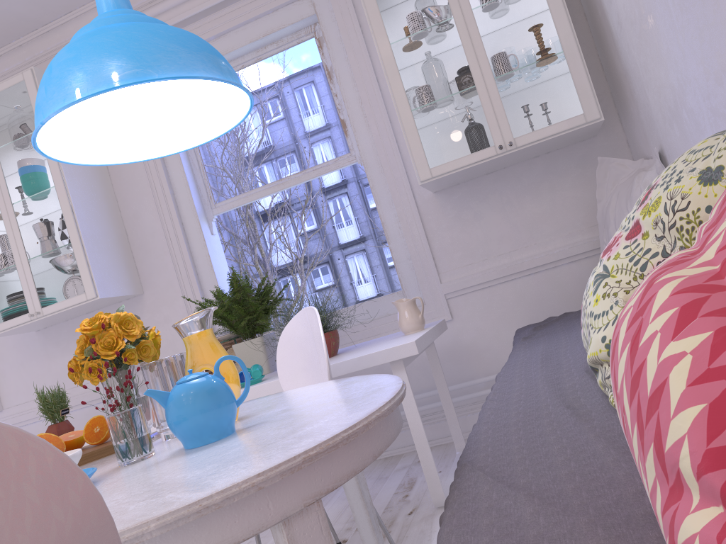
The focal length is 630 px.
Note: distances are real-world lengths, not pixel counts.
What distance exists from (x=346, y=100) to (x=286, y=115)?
410 millimetres

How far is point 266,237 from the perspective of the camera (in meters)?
7.10

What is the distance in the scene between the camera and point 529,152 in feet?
9.45

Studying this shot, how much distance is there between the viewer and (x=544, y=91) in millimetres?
2678

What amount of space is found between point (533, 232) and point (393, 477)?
1.35 m

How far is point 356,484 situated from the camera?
159 cm

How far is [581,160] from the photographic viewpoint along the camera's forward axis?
9.90ft

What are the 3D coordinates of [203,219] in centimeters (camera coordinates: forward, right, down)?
(367, -93, -31)

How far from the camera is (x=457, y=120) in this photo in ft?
9.12

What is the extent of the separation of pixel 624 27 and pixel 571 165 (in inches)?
32.1

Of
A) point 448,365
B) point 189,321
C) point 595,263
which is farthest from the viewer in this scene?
point 448,365

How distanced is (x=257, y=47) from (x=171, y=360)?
2599mm

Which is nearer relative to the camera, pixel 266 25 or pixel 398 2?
pixel 398 2

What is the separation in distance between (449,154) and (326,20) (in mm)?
1162

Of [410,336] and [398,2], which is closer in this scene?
[410,336]

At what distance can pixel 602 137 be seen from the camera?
299 centimetres

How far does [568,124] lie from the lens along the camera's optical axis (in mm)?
2654

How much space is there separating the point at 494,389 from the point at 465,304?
153cm

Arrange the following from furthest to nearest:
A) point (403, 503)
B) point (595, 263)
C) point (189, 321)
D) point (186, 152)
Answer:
point (186, 152) > point (595, 263) > point (403, 503) > point (189, 321)

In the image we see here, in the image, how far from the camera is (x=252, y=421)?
4.42ft

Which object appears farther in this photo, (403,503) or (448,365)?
(448,365)

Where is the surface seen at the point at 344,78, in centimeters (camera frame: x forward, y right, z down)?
(336, -10, -104)

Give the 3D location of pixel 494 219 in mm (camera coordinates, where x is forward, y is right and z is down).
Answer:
(3139, 657, -260)
